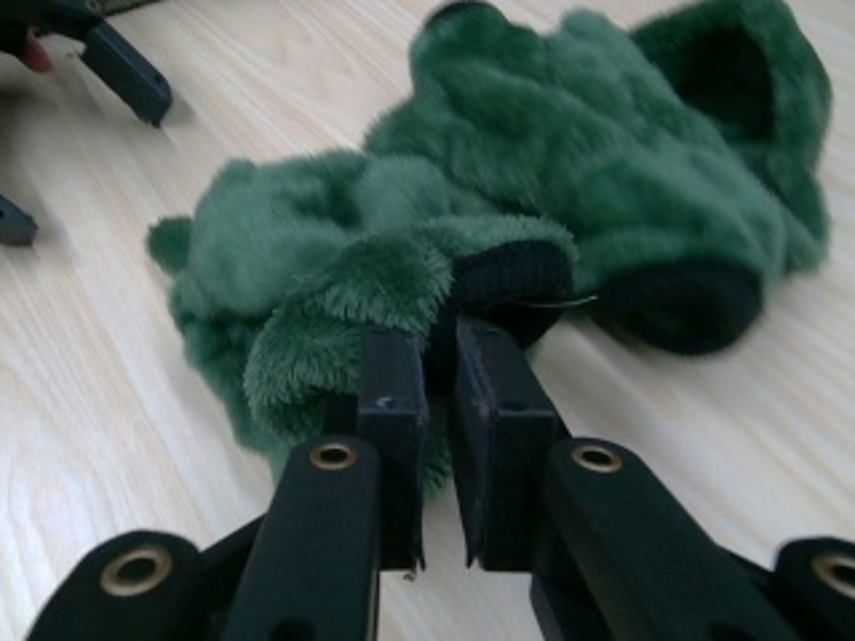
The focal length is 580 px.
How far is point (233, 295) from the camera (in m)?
0.157
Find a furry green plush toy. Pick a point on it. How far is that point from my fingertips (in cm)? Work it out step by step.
Where the fingertips would meet: at (419, 354), depth: about 11.2 cm
Furry green plush toy: at (631, 140), depth: about 16.4 cm
Ahead = object depth - fingertip depth = 16.4 - 11.2 = 5.2 cm
Right of the fingertips: about 6.4 cm
Down from the fingertips: about -5.8 cm
Straight-line distance = sqrt(ahead^2 + right^2 + down^2) = sqrt(5.2^2 + 6.4^2 + (-5.8)^2) = 10.1 cm
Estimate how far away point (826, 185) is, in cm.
23.2
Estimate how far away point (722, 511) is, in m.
0.160
